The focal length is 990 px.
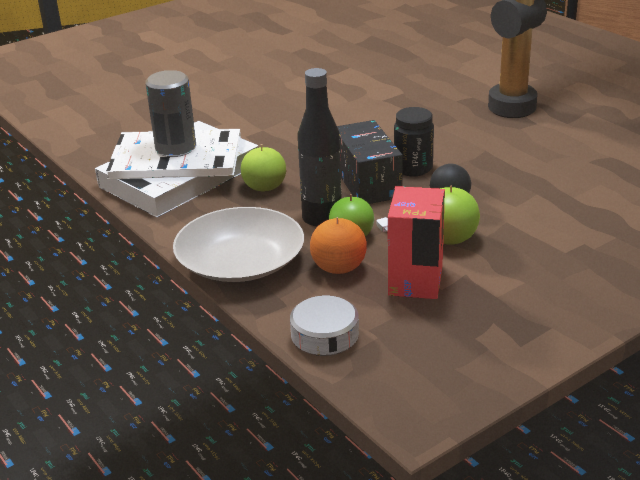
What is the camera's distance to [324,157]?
139.5 cm

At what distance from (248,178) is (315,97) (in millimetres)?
216

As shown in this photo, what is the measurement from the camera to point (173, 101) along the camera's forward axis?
1502mm

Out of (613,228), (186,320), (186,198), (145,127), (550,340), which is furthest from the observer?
(186,320)

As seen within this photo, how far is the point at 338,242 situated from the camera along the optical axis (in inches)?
51.46

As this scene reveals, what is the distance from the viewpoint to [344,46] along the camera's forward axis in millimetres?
2050

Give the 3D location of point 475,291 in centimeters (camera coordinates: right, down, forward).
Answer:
(20.5, 6.8, 130.4)

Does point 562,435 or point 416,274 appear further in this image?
point 562,435

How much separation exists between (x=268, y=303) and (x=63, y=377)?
1420 millimetres

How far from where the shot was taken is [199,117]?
1.79m

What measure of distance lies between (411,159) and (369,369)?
472 millimetres

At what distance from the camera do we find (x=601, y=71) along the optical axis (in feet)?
6.20

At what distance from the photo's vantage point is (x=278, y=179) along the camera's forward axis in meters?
1.52

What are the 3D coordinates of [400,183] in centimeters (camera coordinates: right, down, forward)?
(12.2, -8.6, 150.2)

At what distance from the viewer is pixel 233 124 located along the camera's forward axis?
175.9cm

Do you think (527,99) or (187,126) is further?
(527,99)

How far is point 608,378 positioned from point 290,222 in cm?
136.0
